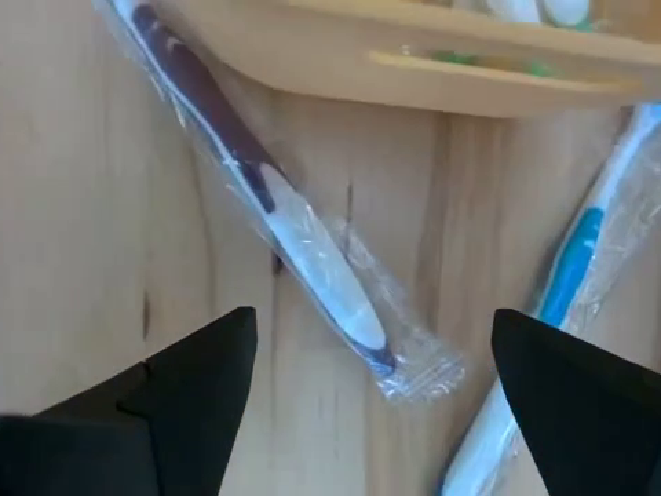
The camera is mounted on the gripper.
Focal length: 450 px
Input: If the end effector wanted to touch the purple-and-white toothbrush at <265, 193>, how should it shift along each of its own axes? A rough figure will do.
Output: Left 1 inch, up 1 inch, forward 1 inch.
Input: Would you say the blue wrapped toothbrush at <569, 288> is left or right of the gripper?
Output: Right.
